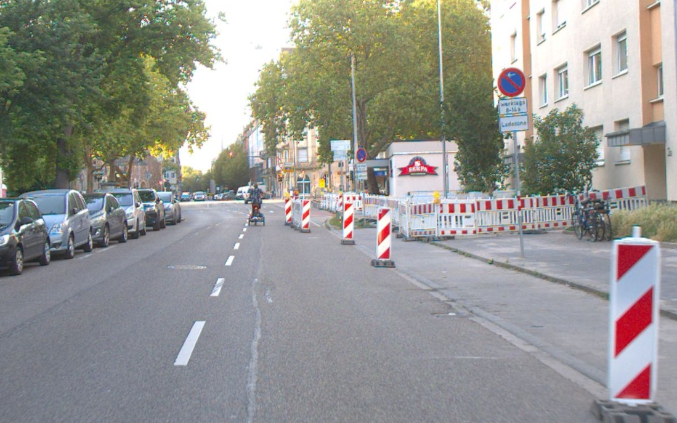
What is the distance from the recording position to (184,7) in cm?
4733

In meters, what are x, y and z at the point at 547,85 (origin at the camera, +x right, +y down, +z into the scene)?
(9.14, -5.26, 44.01)

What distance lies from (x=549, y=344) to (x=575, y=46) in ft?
101

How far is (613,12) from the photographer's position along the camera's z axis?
111 feet

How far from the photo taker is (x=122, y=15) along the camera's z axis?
44148 millimetres

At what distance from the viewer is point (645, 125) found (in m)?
31.2

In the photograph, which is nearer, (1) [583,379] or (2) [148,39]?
(1) [583,379]

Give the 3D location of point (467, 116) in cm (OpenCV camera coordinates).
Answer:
(549, -387, 4275)

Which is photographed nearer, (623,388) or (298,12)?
(623,388)

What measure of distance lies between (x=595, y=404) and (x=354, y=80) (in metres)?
67.8

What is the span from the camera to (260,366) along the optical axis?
8.69 m

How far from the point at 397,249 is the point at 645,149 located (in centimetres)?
996

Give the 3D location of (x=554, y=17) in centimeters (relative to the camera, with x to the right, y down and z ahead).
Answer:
(923, -791, 4296)

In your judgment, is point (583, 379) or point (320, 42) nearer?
point (583, 379)

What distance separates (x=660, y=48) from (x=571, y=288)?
17.7 metres

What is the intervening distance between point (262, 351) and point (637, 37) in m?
25.1

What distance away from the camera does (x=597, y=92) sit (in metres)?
36.3

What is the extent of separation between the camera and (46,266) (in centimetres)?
2129

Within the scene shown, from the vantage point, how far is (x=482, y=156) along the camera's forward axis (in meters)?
43.1

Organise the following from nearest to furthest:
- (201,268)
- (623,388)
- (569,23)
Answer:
(623,388), (201,268), (569,23)

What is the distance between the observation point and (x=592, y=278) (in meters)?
15.5

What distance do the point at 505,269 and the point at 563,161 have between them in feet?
51.8

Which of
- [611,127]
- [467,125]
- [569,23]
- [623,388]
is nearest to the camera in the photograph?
[623,388]
